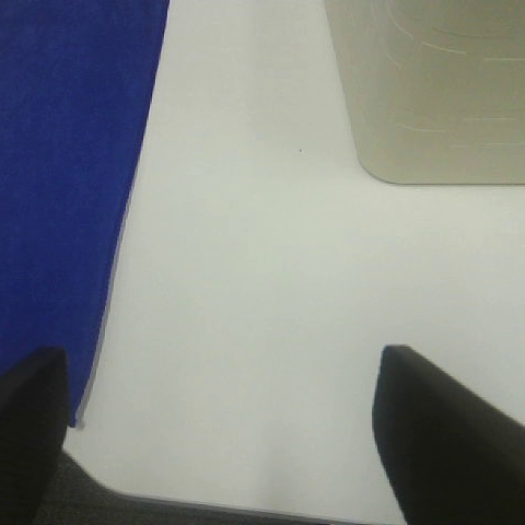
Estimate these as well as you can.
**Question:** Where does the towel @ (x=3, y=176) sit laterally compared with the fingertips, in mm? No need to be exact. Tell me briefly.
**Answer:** 165 mm to the left.

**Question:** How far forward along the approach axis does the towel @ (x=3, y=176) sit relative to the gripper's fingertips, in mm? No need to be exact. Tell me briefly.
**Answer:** The towel @ (x=3, y=176): 329 mm.

